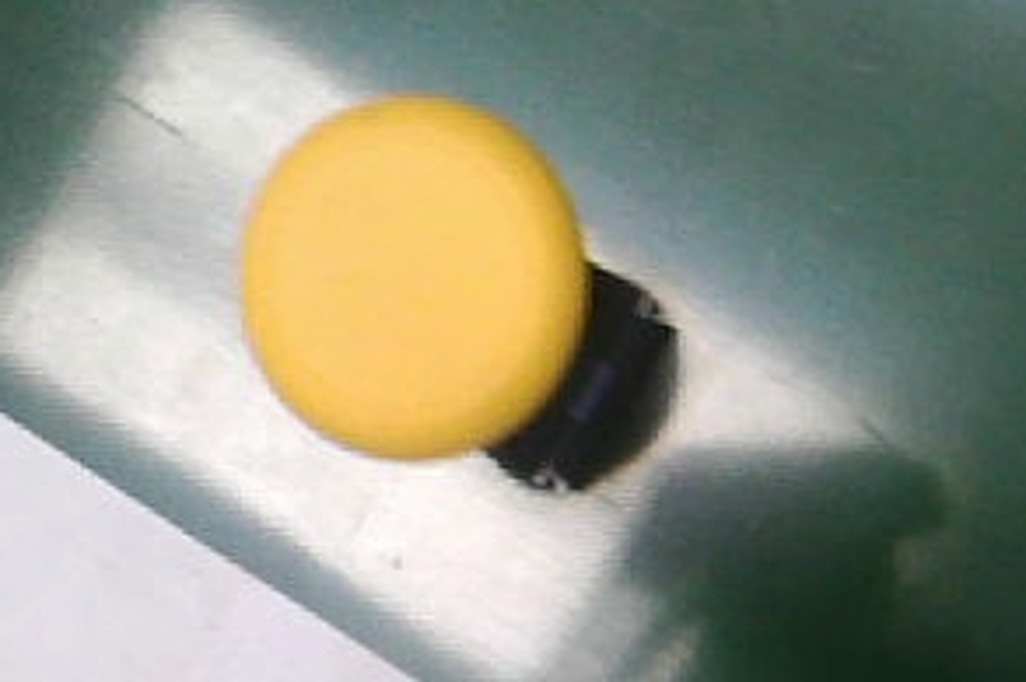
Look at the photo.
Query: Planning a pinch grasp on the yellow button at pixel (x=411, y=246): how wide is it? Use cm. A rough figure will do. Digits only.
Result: 3
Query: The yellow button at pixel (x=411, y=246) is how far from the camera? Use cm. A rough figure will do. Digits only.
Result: 14
